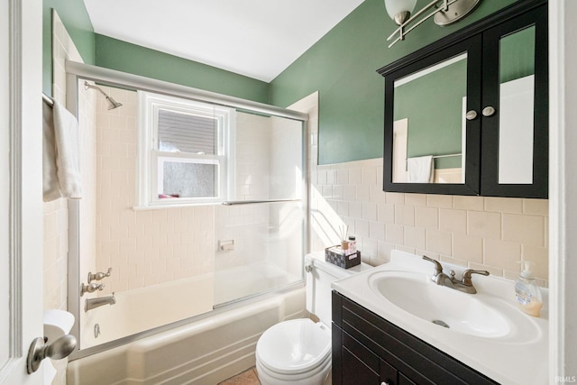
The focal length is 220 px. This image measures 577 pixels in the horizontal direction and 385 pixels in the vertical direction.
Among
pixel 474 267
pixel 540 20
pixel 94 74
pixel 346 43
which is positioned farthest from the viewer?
pixel 346 43

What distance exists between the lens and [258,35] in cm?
179

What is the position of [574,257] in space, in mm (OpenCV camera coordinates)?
(445, 101, 346)

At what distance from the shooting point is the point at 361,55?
1511 mm

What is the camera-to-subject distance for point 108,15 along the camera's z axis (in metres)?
1.62

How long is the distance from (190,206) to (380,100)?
6.16 ft

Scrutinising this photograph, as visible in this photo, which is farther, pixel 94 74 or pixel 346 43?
pixel 346 43

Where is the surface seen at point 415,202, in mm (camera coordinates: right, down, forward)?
(693, 54, 1217)

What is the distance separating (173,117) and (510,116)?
2363mm

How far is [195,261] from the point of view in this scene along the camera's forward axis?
2311mm

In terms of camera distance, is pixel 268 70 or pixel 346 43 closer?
pixel 346 43

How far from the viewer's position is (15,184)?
17.8 inches

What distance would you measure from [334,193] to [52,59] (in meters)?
1.71

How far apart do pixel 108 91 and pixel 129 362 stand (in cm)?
190

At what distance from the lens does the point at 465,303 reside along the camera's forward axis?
3.06 feet

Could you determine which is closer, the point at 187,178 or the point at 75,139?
the point at 75,139

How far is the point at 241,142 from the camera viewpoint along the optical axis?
1920mm

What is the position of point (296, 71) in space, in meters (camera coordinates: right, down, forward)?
(0.07, -1.16, 2.13)

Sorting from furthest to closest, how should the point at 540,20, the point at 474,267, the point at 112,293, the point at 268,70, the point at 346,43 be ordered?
the point at 268,70 → the point at 112,293 → the point at 346,43 → the point at 474,267 → the point at 540,20

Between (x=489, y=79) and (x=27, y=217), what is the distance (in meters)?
1.48

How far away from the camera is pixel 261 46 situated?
1.93 m

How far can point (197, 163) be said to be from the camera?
88.0 inches

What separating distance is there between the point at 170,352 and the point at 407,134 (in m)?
1.85
